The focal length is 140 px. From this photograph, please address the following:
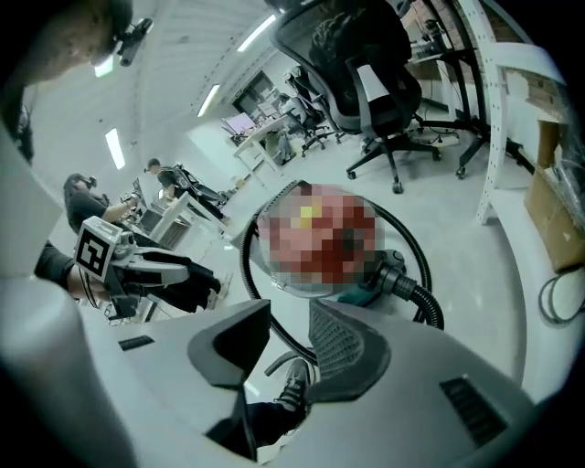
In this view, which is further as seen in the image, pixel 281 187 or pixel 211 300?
pixel 281 187

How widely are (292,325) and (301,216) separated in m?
0.559

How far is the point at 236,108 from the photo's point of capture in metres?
4.262

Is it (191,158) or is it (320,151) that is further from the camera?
(191,158)

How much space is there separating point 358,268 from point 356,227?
0.078 m

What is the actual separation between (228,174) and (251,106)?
3.094 meters

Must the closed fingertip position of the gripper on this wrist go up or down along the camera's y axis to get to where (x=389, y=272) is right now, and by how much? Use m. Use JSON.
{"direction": "down", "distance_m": 0.032}

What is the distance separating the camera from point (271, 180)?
240.8 cm

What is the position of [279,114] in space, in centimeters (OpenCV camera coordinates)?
(-27.0, -294.1, 287.6)

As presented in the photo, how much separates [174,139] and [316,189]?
5.489m

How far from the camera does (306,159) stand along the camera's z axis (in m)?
2.015

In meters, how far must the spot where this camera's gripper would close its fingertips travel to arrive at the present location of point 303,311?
0.587

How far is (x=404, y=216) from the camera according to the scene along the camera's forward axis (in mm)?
567

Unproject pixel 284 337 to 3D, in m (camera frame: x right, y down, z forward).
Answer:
(-0.018, 0.359, 0.401)

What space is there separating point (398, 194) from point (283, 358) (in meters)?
1.009

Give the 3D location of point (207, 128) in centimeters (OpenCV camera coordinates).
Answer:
(-266.7, -335.5, 349.6)

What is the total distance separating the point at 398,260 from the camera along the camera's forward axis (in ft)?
1.298

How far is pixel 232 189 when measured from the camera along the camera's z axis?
4379 mm

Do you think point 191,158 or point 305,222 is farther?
point 191,158

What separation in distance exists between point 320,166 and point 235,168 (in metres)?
3.753

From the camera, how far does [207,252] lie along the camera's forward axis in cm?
206.3

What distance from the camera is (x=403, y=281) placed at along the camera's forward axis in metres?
0.222

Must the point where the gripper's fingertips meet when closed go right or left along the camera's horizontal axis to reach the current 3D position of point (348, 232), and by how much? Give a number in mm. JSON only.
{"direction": "right", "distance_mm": 112}

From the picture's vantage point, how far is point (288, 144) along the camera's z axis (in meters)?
2.479

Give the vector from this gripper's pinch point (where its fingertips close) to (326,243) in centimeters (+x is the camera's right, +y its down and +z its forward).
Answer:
(7.2, -3.1, 13.5)

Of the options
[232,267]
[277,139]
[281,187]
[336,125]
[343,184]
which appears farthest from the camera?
[277,139]

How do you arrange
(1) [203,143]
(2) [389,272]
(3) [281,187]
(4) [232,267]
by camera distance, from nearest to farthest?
(2) [389,272] < (4) [232,267] < (3) [281,187] < (1) [203,143]
